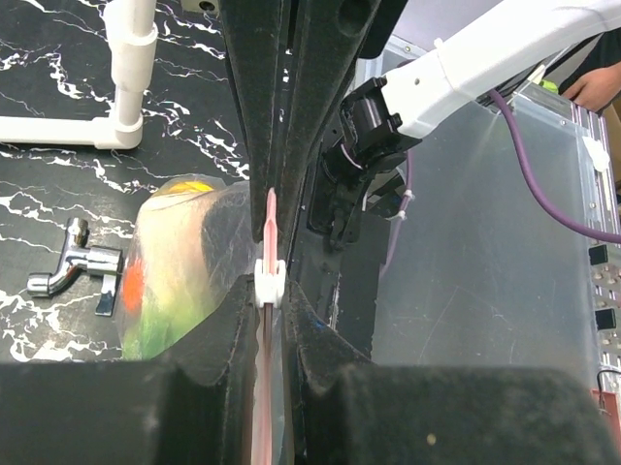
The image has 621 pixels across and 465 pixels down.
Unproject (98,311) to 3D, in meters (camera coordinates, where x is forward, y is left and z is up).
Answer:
(0.394, 0.208, -0.078)

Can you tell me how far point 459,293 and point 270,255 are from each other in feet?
1.675

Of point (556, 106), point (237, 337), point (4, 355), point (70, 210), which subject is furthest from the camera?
point (556, 106)

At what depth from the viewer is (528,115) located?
2.586ft

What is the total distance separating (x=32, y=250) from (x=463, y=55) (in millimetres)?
443

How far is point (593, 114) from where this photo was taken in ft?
2.876

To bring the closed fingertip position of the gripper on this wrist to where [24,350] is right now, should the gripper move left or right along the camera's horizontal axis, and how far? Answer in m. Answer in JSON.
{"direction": "left", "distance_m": 0.247}

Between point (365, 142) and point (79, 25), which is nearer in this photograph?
point (365, 142)

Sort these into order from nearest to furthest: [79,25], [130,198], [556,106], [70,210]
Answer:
[70,210]
[130,198]
[79,25]
[556,106]

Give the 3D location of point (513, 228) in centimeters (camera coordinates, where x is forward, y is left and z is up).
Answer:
(67.7, -31.4, 0.7)

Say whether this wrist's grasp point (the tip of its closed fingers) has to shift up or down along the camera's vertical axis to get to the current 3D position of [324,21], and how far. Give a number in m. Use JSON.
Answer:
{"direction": "up", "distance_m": 0.073}

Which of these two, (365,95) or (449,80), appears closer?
(449,80)

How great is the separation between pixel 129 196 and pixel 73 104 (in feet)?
0.417

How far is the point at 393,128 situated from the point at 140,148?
281mm

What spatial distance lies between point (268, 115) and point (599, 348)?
0.737m

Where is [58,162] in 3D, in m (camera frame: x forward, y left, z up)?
(0.426, 0.270, 0.075)

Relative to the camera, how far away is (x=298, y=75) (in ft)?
0.379

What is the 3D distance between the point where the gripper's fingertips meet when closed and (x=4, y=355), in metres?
0.344

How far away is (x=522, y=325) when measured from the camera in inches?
24.40

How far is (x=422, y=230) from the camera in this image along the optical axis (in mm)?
600

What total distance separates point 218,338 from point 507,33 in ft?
1.220

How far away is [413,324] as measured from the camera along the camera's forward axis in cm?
54.4

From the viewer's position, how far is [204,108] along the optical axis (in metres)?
0.521

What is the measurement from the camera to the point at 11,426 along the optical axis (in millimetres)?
28

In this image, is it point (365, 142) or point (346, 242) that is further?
point (346, 242)

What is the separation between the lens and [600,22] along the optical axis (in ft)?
1.094

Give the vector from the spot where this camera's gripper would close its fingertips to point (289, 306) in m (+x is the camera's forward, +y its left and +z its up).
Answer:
(-0.038, -0.010, 0.000)
